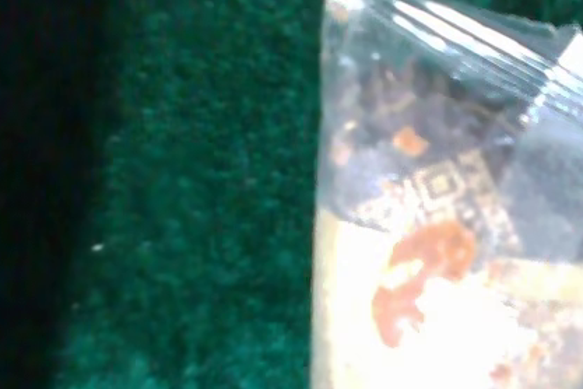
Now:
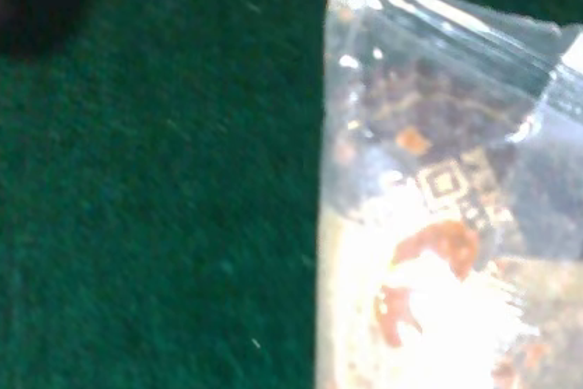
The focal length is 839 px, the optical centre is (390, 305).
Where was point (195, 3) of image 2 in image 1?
out of view
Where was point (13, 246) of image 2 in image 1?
out of view
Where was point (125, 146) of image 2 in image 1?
out of view
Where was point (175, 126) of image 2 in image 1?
out of view
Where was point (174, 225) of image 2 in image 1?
out of view
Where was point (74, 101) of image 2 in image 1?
out of view
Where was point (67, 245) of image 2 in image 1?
out of view
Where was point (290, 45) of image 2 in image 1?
out of view
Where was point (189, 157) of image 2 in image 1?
out of view
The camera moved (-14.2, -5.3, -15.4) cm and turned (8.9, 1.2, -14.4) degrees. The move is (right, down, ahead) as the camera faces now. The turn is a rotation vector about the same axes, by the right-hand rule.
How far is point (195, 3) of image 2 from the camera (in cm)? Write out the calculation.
In image 1: out of view, so can't triangulate
Estimated depth ~ 29.9 cm
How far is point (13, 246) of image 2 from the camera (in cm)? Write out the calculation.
In image 1: out of view, so can't triangulate
Estimated depth ~ 32.6 cm
